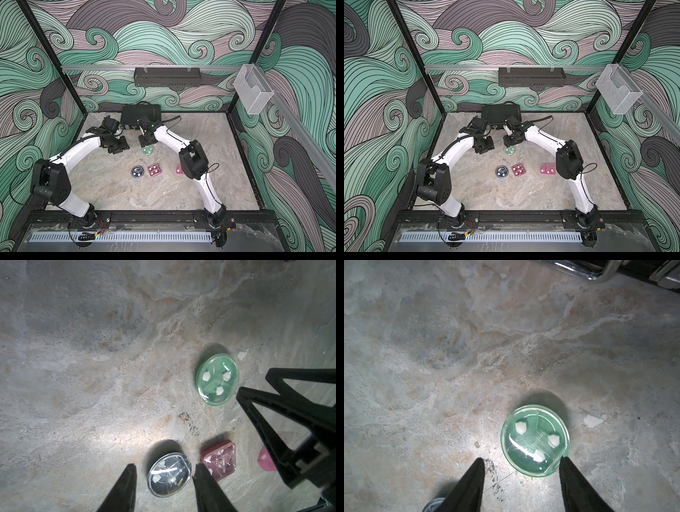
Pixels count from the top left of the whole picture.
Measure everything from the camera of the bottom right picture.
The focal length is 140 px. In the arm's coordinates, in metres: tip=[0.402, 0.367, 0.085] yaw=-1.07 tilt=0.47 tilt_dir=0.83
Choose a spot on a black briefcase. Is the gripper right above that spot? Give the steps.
Black briefcase: at (663, 273)
Going straight down, the gripper lands at: (528, 429)
Error right in the picture ~ 0.117 m
Error up in the picture ~ 0.140 m
Picture right, in the arm's axes = (cos(yaw), sin(yaw)) = (cos(-1.07), sin(-1.07)) = (0.480, -0.877)
Picture up, in the arm's axes = (-sin(yaw), cos(yaw)) = (0.877, 0.480)
Move = error right * picture right + error up * picture up = 0.117 * (0.480, -0.877) + 0.140 * (0.877, 0.480) = (0.179, -0.035) m
Target = tip + move = (0.402, 0.367) + (0.179, -0.035) = (0.581, 0.332) m
Length of the move = sqrt(0.179**2 + (-0.035)**2) = 0.182 m
Lined up (within 0.02 m)? 0.182 >= 0.02, so no
